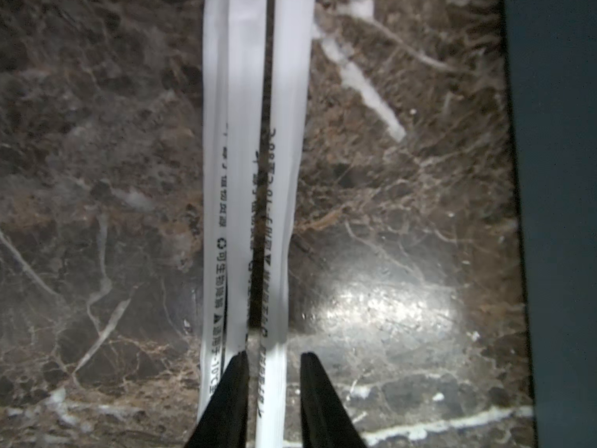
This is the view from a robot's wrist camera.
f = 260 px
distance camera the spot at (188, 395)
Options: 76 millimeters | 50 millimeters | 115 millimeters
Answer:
115 millimeters
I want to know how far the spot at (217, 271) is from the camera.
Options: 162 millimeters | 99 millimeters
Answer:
99 millimeters
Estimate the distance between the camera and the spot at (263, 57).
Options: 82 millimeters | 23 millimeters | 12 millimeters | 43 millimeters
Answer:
82 millimeters
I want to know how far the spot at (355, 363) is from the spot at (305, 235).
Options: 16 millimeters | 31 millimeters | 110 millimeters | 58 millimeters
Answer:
58 millimeters
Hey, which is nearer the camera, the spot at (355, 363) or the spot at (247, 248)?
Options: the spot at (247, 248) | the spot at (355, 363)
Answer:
the spot at (247, 248)
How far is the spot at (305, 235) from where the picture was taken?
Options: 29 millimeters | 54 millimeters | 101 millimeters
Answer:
101 millimeters
